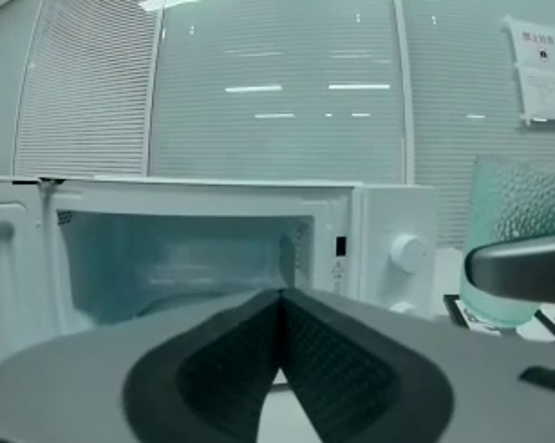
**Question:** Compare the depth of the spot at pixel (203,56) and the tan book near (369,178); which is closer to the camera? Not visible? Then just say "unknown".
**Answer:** unknown

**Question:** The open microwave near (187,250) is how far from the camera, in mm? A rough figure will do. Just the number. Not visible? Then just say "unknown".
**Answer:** 530

